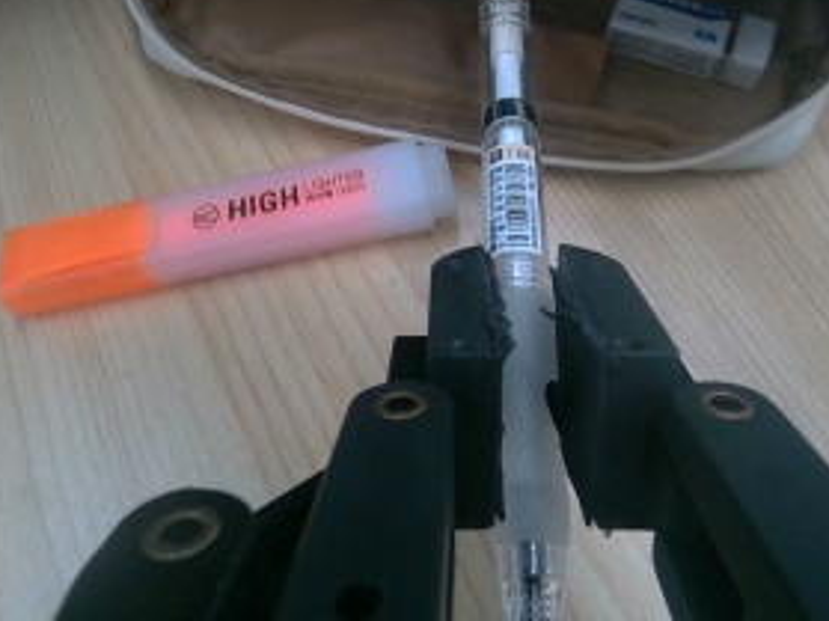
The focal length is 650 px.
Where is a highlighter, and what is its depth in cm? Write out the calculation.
Location: (132, 248)
Endpoints: (213, 188), (231, 269)
Apparent size = sqrt((231 - 213)^2 + (269 - 188)^2) = 83 px
Physical size ≈ 2.2 cm
Depth = focal length * physical size / apparent size = 650 * 2.2 / 83 = 17.2 cm
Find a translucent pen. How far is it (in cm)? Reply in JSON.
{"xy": [533, 479], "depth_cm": 8.5}
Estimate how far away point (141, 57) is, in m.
0.217
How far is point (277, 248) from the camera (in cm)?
16.6
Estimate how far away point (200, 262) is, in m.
0.167
